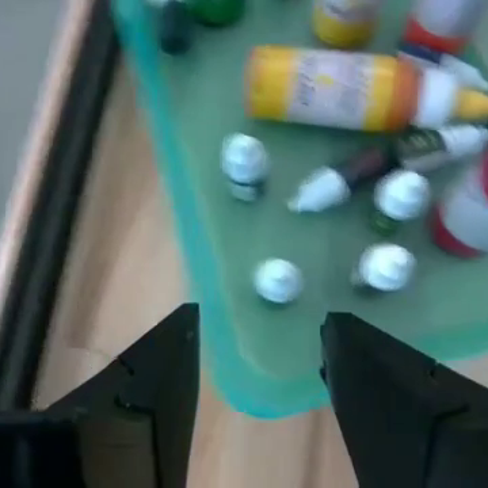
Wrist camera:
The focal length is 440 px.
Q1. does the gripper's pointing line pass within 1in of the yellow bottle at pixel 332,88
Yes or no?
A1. no

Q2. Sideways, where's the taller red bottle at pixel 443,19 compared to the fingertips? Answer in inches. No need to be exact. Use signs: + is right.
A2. 4

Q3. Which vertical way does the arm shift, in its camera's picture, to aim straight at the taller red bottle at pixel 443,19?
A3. up

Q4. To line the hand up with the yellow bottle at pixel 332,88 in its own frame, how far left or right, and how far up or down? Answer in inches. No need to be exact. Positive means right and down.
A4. [2, -2]

